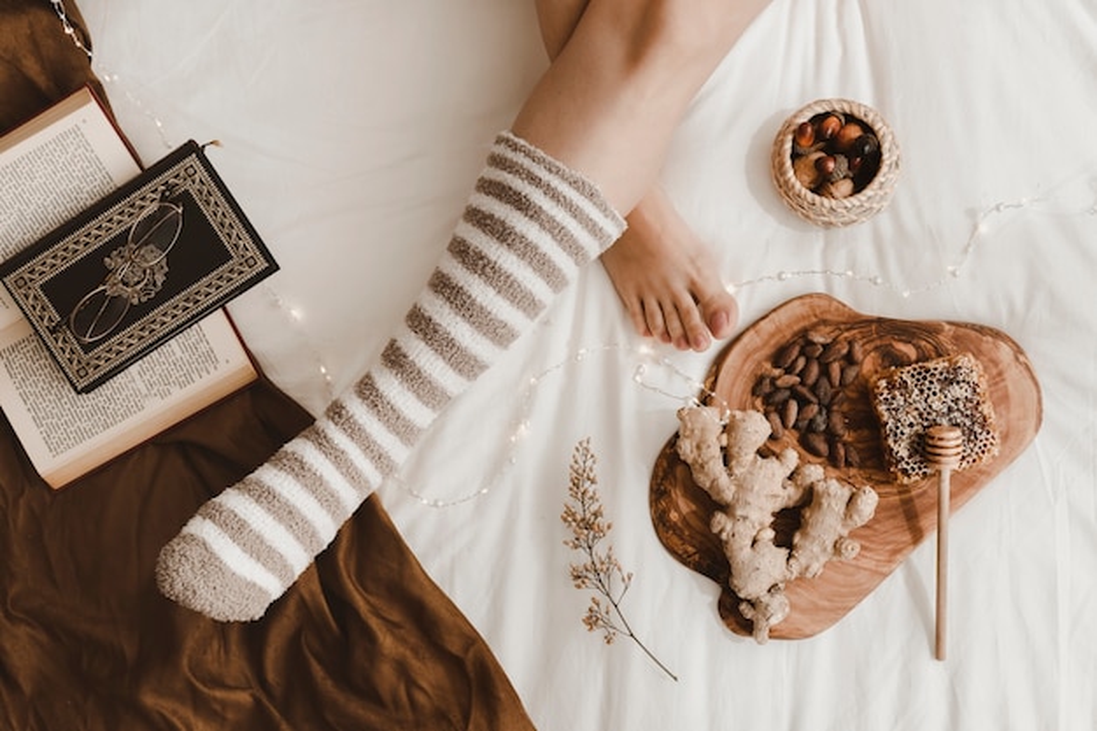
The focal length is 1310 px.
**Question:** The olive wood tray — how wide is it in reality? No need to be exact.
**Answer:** Approx. 205 mm.

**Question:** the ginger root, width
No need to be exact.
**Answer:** Approx. 89 mm.

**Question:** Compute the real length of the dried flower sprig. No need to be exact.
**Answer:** Approx. 192 mm.

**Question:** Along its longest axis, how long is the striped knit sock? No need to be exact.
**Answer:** Approx. 399 mm.

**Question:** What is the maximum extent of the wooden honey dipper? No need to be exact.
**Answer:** Approx. 166 mm.

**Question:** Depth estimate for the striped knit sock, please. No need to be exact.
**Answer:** Approx. 914 mm.

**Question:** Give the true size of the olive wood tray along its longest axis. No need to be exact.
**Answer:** Approx. 296 mm.

